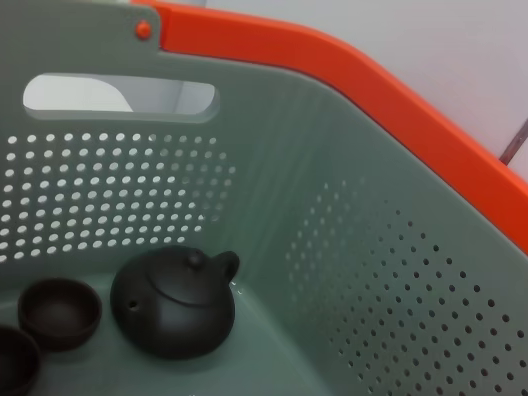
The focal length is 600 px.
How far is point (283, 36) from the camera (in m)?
0.344
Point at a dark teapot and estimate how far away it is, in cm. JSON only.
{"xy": [175, 305], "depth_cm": 35.8}
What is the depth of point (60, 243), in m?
0.369
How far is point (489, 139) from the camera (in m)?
0.316
